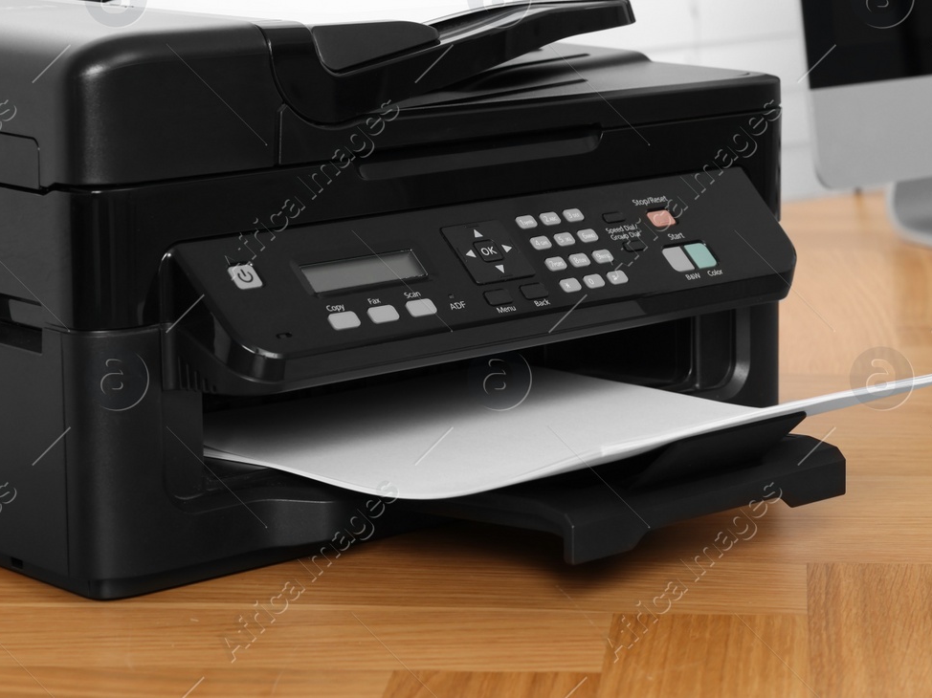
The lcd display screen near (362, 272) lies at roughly 957 millimetres from the camera.
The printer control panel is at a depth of 976 millimetres.
